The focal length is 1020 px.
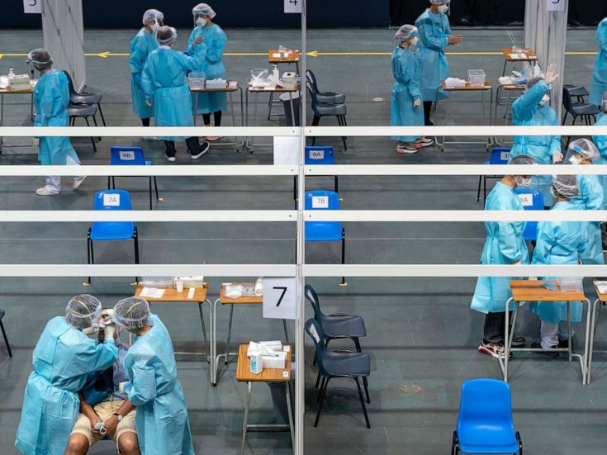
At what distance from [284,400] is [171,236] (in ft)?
11.4

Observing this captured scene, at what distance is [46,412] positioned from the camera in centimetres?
677

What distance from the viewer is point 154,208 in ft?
37.6

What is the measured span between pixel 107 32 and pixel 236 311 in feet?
38.4

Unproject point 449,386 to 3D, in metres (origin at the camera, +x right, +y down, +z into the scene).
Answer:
(1.19, 1.29, 8.38)

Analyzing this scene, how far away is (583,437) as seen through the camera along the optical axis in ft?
25.4

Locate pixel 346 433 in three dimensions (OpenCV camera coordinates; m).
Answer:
(0.32, 1.56, 7.74)

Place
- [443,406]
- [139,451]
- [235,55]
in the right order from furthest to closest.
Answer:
[235,55]
[443,406]
[139,451]

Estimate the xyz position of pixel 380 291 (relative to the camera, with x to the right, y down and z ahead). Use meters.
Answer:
(0.73, 0.61, 9.83)

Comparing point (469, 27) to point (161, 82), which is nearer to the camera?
point (161, 82)

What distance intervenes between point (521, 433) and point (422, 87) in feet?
22.2

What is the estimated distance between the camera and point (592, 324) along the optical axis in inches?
335

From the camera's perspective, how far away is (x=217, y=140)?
45.4 ft

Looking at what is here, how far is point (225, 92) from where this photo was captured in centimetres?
1352

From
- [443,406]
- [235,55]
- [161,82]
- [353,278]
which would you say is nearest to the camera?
[443,406]

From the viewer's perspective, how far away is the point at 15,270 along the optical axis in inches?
232

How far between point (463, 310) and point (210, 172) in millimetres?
3238

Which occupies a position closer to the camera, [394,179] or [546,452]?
[546,452]

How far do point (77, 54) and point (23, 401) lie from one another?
852 cm

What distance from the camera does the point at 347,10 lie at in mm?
19931

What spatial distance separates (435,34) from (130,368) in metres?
8.14

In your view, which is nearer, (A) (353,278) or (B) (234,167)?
(B) (234,167)

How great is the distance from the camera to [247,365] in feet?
24.1
